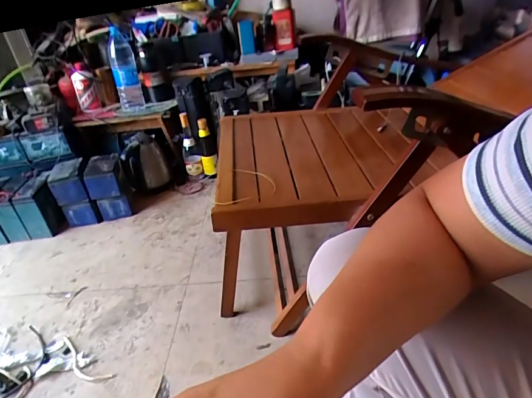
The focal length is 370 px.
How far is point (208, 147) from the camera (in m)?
1.436
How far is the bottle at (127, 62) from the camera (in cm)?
138.6
